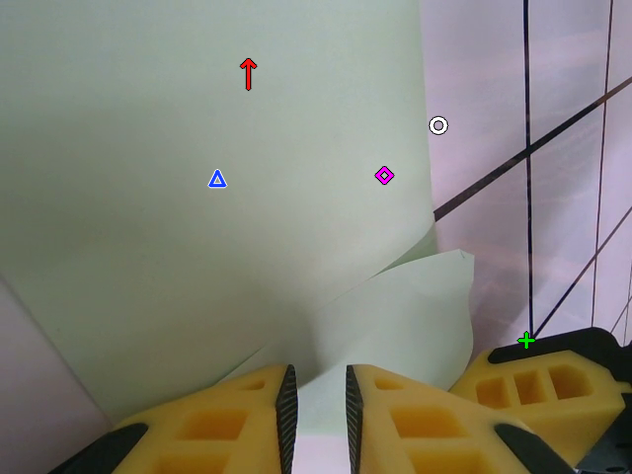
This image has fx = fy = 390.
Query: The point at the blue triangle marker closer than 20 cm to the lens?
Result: Yes
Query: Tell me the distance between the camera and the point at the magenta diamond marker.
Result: Approximately 11 cm
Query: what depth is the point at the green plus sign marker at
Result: Approximately 20 cm
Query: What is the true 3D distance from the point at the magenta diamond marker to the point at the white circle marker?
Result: Approximately 3 cm
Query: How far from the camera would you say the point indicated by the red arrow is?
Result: Approximately 7 cm
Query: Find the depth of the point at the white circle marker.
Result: Approximately 12 cm
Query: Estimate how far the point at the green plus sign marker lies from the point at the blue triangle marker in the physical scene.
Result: Approximately 19 cm
